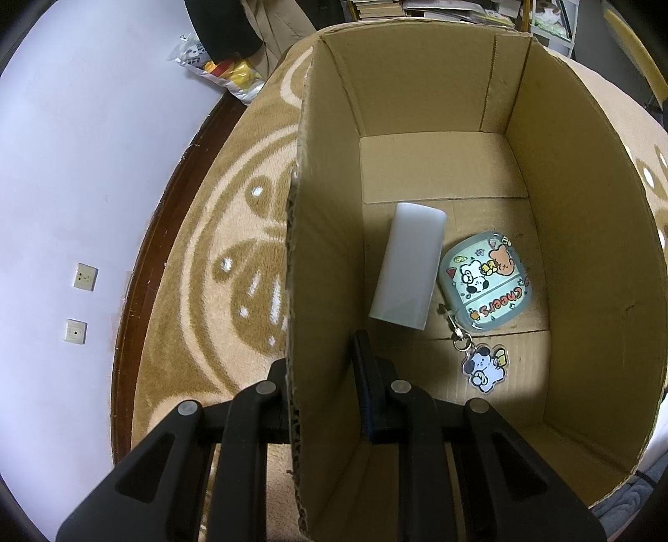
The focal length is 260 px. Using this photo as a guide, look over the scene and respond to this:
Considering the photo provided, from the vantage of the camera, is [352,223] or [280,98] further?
[280,98]

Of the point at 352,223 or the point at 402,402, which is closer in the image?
the point at 402,402

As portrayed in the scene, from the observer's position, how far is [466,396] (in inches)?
5.31

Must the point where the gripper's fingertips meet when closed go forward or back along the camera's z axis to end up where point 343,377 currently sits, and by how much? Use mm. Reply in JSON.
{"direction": "back", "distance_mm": 22}

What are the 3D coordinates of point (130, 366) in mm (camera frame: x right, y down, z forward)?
(-832, 390, 771)

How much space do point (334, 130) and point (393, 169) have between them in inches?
3.23

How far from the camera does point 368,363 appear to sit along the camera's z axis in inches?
3.59

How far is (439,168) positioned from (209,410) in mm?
207

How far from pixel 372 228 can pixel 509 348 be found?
128 mm

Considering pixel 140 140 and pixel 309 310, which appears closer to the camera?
pixel 309 310

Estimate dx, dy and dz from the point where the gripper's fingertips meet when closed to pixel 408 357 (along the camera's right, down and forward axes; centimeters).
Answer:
(5.0, 1.9, 2.2)

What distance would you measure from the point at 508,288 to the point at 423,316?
0.193 ft

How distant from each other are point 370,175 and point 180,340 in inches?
9.24

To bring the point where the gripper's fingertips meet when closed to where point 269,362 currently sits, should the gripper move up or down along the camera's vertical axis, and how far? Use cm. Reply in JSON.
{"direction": "down", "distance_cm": 3.7}

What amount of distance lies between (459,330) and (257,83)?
1.105 m

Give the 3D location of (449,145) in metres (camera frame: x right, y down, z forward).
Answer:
(0.098, -0.105, 0.179)

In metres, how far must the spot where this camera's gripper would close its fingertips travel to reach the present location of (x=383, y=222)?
0.093

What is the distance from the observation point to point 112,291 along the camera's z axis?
713mm

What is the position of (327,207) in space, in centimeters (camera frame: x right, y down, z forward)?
(-0.1, -2.7, 10.3)

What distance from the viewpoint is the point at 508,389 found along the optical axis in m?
0.127

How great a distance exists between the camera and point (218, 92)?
0.879m

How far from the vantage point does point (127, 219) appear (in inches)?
28.47

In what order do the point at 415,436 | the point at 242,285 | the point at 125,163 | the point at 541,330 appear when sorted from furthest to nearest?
the point at 125,163 > the point at 242,285 > the point at 541,330 > the point at 415,436

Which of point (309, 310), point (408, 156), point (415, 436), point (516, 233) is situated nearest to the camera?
point (415, 436)

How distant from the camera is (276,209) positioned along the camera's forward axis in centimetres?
22.3

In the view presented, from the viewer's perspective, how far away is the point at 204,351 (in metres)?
0.211

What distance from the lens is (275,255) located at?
0.211 meters
